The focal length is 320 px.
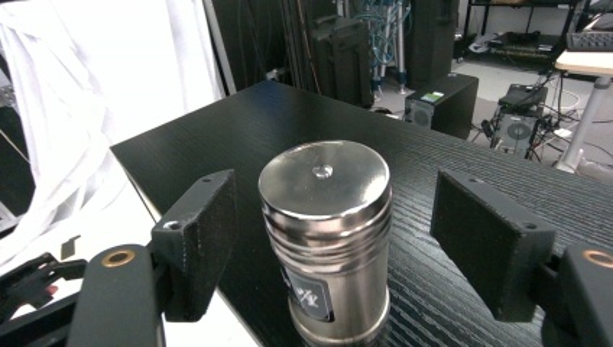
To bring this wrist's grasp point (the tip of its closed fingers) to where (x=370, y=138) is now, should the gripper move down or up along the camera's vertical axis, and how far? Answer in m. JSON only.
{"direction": "up", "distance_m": 0.036}

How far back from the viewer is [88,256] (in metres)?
0.524

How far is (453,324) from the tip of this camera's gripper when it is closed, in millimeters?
83

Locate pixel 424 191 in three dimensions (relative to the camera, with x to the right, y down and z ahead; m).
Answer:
(0.076, 0.012, 0.201)

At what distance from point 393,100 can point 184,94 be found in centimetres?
146.5

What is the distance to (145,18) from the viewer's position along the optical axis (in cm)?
155.0

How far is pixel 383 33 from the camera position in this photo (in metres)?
2.097

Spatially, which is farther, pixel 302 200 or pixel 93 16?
pixel 93 16

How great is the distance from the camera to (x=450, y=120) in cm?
159.6

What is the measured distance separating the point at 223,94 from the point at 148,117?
465 mm

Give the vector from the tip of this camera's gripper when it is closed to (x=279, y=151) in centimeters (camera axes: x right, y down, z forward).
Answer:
(-3.1, -2.5, 15.3)

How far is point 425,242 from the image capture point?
0.555 feet

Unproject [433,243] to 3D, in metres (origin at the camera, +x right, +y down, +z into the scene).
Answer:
(0.068, 0.038, 0.168)

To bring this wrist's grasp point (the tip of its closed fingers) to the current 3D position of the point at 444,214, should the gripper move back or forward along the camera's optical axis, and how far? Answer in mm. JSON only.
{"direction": "back", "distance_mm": 18}

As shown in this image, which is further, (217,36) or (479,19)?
(479,19)

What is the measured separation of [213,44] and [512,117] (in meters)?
1.589

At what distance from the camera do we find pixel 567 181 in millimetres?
192

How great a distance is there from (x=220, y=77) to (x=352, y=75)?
2.738 feet

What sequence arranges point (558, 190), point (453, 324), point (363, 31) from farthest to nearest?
point (363, 31) → point (558, 190) → point (453, 324)

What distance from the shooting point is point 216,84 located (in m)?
1.852

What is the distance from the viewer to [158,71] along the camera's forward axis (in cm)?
167.0

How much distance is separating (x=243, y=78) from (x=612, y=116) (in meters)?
2.149

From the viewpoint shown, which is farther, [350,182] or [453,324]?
[453,324]

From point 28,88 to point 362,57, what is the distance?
1752mm

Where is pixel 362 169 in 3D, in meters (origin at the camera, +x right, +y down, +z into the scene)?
(0.018, -0.001, 0.099)

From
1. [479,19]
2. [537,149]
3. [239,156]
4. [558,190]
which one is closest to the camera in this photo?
[558,190]

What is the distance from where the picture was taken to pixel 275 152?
10.45 inches
